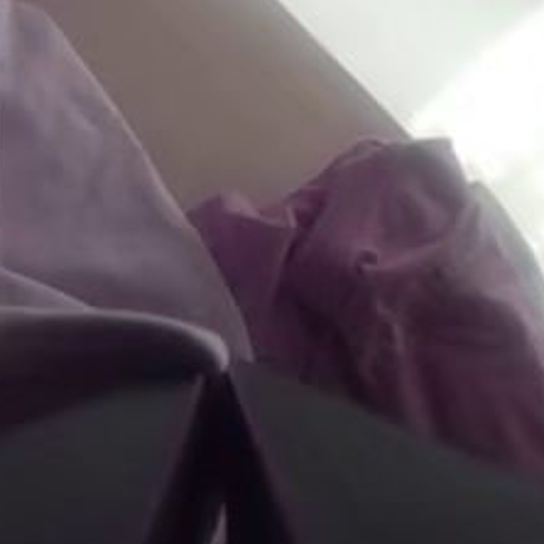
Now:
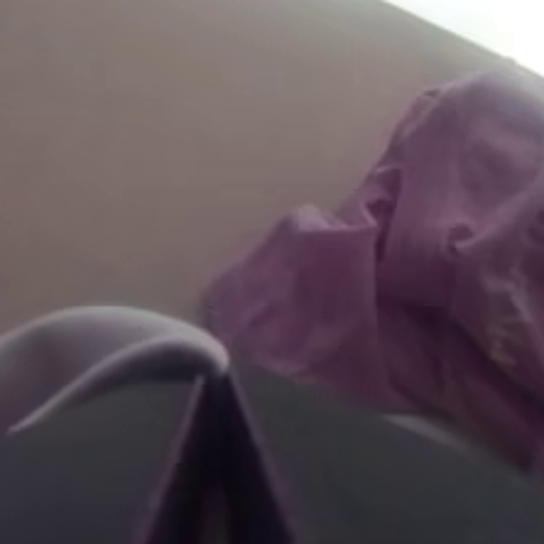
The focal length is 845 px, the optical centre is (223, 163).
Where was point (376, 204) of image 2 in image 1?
[300, 212]
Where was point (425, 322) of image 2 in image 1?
[311, 322]
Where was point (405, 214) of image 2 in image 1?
[324, 227]
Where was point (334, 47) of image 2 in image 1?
[288, 83]
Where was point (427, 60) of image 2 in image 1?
[362, 126]
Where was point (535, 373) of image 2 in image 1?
[389, 399]
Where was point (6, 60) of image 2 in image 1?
out of view
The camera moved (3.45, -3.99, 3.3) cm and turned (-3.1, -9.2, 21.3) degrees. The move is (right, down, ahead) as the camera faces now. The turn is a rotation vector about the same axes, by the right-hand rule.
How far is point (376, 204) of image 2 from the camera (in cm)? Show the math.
Same point in image 1: (300, 212)
Lens distortion: small
Corrected for the turn = (300, 212) rotated by (3.1, 9.2, -21.3) degrees = (441, 110)
Parallax in y = 110 - 204 = -94 px
Pixels from centre = 110 - 163 = -53 px
Depth = (focal length · move down - pixels from centre · move ahead) / parallax = (845 · (-3.99) - (-53) · 3.3) / (-94) = (-3371.55 - (-174.9)) / (-94) = -3196.65 / (-94) = 34.0 cm
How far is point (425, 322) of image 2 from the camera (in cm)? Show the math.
Same point in image 1: (311, 322)
Lens distortion: too large to triangulate
Depth ≈ 31.3 cm
